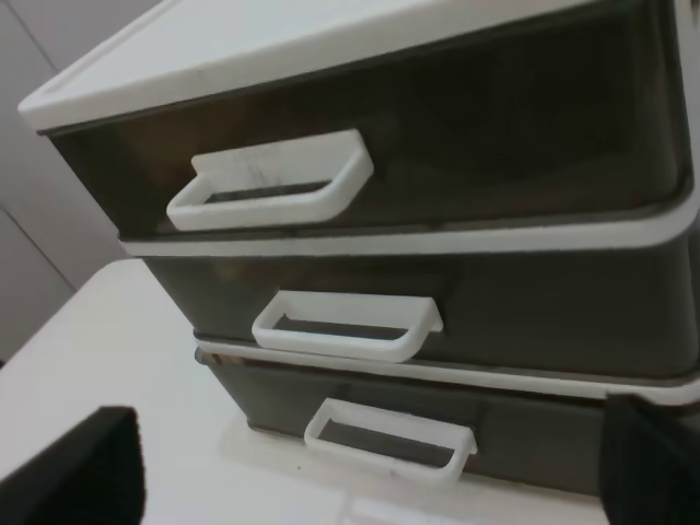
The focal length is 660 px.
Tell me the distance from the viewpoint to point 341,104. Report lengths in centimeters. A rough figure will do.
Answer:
25
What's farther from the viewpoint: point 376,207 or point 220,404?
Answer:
point 220,404
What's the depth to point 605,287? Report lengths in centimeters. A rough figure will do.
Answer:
26
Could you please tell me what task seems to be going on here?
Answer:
The gripper seems to be approaching a small storage unit, perhaps to open or close one of its compartments.
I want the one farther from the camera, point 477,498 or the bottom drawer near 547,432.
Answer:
point 477,498
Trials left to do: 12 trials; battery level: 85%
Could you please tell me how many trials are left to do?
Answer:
12 trials
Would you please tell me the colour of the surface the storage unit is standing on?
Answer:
The surface is white.
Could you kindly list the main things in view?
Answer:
Stacked drawers with handles, a tabletop, gripper fingers
